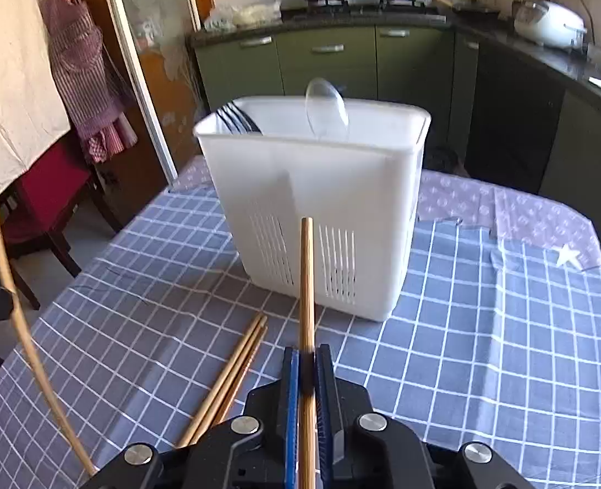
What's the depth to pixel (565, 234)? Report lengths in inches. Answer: 12.3 in
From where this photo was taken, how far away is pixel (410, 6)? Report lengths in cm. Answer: 144.9 cm
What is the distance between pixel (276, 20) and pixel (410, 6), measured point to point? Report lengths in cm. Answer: 73.2 cm
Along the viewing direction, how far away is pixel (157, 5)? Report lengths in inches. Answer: 43.2 in
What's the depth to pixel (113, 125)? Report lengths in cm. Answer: 115.5 cm
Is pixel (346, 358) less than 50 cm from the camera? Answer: yes
